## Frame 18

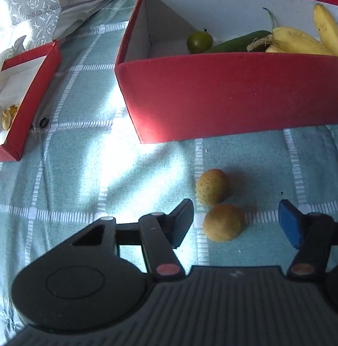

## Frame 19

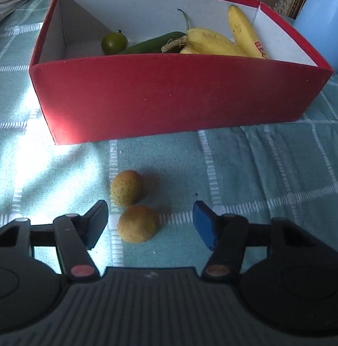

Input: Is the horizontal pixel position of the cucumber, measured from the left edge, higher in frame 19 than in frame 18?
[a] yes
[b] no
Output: b
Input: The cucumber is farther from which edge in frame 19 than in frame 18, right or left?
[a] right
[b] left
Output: a
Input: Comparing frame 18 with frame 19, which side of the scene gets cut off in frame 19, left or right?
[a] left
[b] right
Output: a
